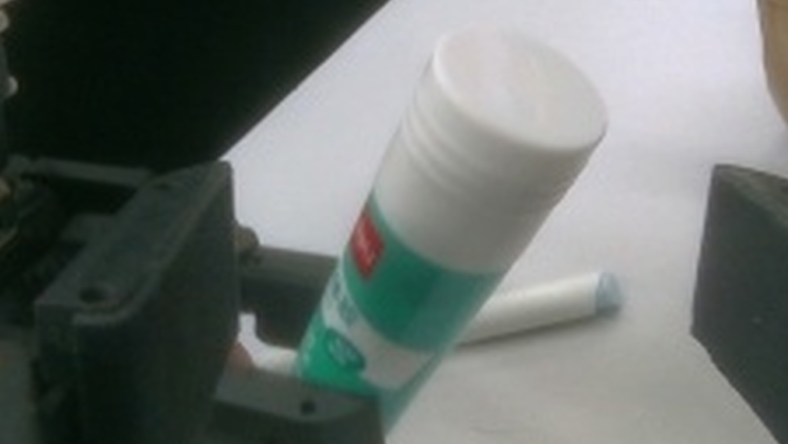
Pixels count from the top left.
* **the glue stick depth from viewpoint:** 9.5 cm
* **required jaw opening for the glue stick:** 2.3 cm
